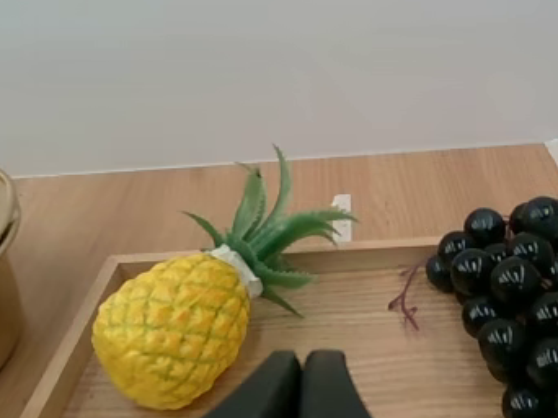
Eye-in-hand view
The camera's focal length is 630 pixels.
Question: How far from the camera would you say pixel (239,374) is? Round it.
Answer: 0.30 m

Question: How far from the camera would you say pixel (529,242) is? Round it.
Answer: 0.27 m

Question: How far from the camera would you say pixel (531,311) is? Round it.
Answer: 0.24 m

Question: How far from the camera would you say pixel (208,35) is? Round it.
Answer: 0.45 m

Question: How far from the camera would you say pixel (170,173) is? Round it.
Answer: 0.51 m

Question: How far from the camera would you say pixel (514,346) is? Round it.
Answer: 0.23 m

